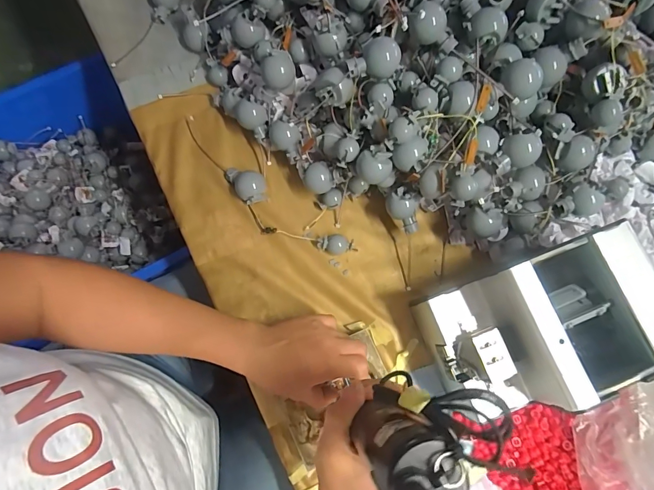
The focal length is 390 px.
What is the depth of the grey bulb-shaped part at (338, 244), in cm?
45.4
